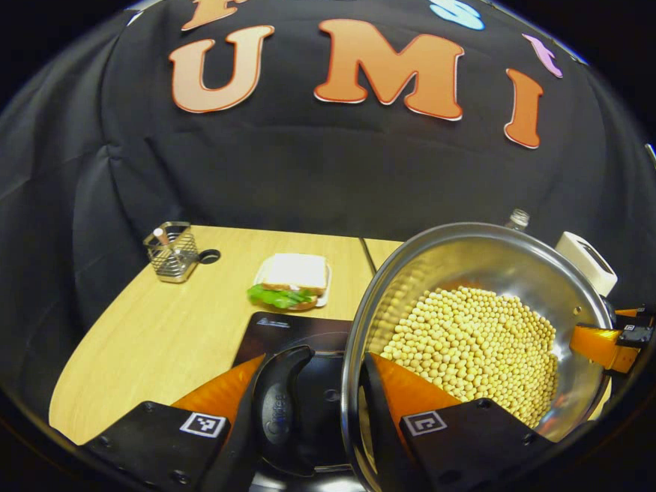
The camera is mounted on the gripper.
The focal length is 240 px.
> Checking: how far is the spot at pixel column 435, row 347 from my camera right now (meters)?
Roughly 0.142m.
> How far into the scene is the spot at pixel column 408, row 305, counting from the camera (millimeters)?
Roughly 175mm.
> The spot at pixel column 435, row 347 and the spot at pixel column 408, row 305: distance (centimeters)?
Roughly 4.5cm.
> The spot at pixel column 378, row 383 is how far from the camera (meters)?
Roughly 0.086m.
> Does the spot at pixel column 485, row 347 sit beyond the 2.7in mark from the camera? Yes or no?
Yes.
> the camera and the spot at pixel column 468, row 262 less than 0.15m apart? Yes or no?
No.
